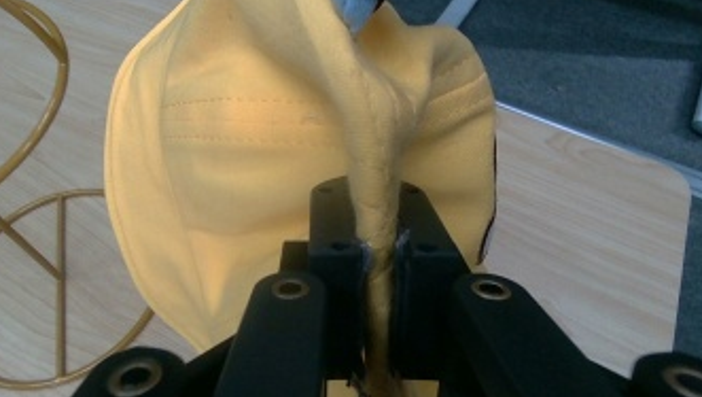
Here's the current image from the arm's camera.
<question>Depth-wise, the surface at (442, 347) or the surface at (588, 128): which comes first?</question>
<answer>the surface at (442, 347)</answer>
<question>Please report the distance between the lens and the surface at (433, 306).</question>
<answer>roughly 0.081 metres</answer>
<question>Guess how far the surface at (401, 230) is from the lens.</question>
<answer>roughly 0.090 metres</answer>
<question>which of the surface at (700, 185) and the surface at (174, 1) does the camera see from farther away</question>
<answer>the surface at (700, 185)</answer>
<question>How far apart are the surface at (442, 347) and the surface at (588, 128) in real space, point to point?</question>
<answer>roughly 1.329 metres</answer>
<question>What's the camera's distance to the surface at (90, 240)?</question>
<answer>roughly 0.352 metres</answer>
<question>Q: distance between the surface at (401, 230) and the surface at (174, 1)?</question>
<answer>roughly 0.542 metres</answer>
